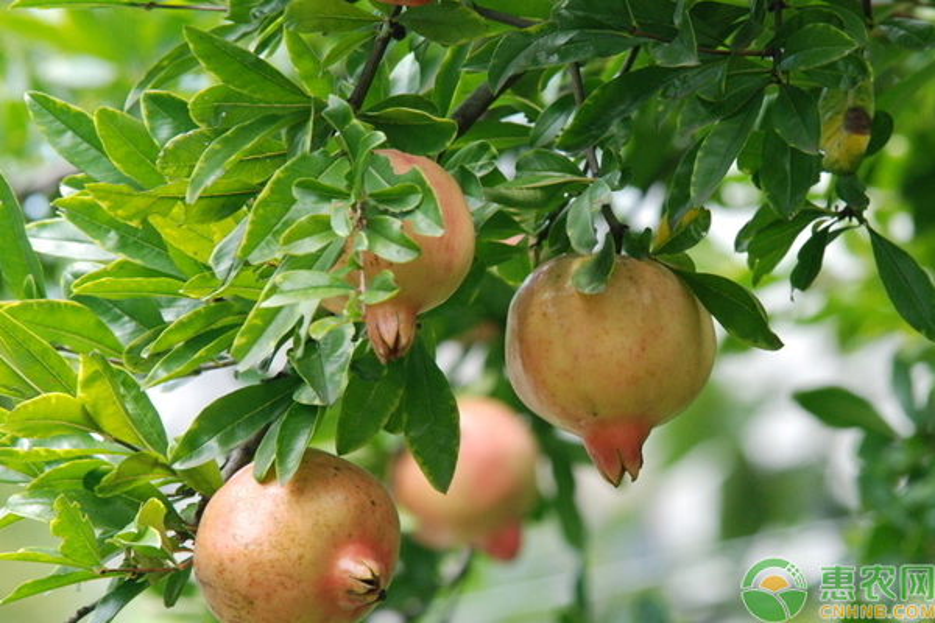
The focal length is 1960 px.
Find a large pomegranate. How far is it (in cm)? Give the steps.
Position in the image: (608, 355)
Edge pixels: (513, 301), (691, 402)
Size in pixels = √((691 − 513)² + (402 − 301)²) = 205 px
True size ≈ 8.0 cm
Depth = focal length × true size ÷ size in pixels = 1960 × 8.0 ÷ 205 = 76.5 cm
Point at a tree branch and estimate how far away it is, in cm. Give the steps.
Position in the image: (479, 105)
Edge pixels: (457, 123), (524, 73)
Size in pixels = √((524 − 457)² + (123 − 73)²) = 84 px
True size ≈ 3.7 cm
Depth = focal length × true size ÷ size in pixels = 1960 × 3.7 ÷ 84 = 86.3 cm
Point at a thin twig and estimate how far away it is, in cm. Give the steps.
Position in the image: (596, 164)
Edge pixels: (571, 64), (619, 251)
Size in pixels = √((619 − 571)² + (251 − 64)²) = 193 px
True size ≈ 7.9 cm
Depth = focal length × true size ÷ size in pixels = 1960 × 7.9 ÷ 193 = 80.2 cm
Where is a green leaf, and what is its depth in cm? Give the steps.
Position in the image: (430, 418)
Edge pixels: (418, 340), (443, 491)
Size in pixels = √((443 − 418)² + (491 − 340)²) = 153 px
True size ≈ 6.3 cm
Depth = focal length × true size ÷ size in pixels = 1960 × 6.3 ÷ 153 = 80.7 cm
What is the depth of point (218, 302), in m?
0.78
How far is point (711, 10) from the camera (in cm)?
80.6
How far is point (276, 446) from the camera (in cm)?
75.5
